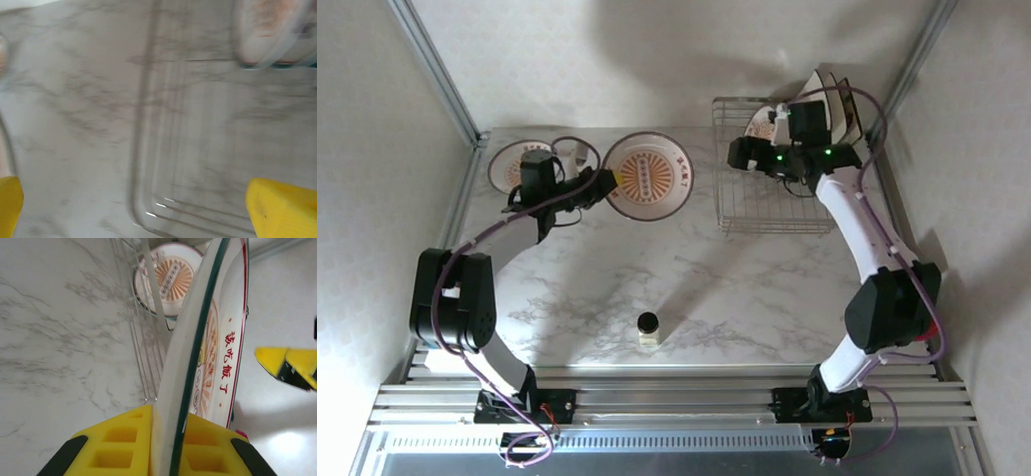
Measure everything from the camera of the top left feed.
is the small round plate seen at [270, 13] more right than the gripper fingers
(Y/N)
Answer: Y
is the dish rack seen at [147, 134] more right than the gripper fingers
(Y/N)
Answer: Y
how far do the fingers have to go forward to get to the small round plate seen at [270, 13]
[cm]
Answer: That'd be 19.2 cm.
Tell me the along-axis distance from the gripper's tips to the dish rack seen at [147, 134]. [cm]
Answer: Something like 23.4 cm.
